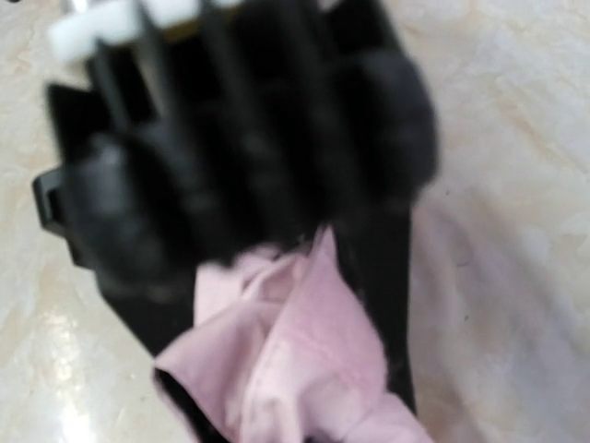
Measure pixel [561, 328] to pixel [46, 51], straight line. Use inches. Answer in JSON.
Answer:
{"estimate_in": 13.4}
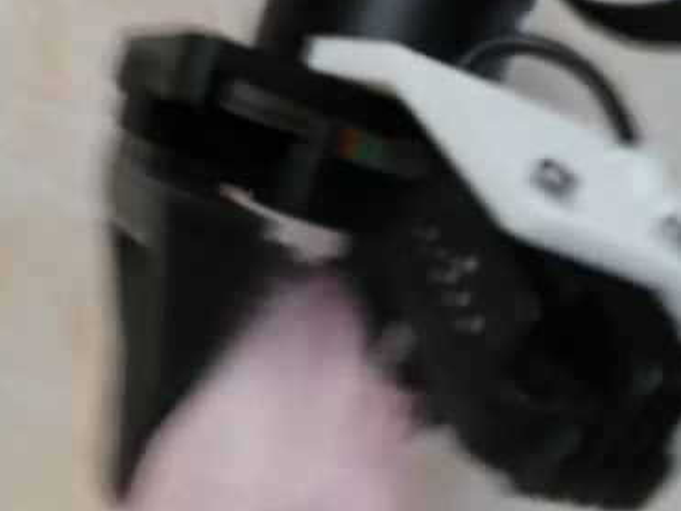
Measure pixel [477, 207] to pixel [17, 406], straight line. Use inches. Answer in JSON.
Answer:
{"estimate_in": 5.4}
